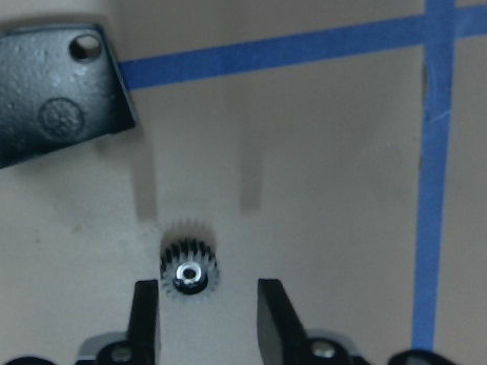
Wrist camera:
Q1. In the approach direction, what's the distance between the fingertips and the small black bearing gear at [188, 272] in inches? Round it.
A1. 1 inch

